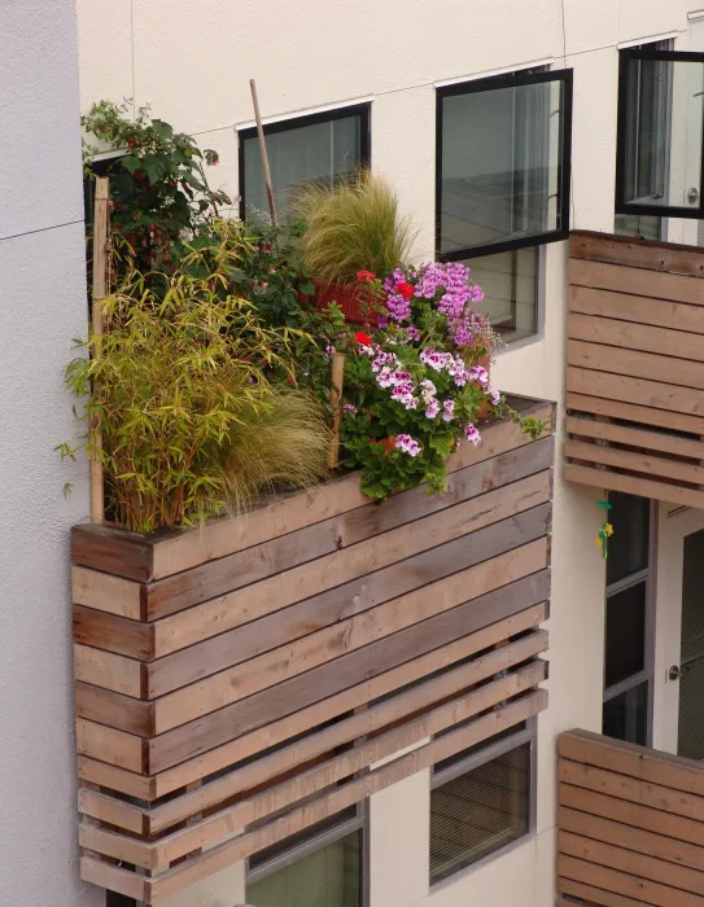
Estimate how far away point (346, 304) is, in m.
12.222
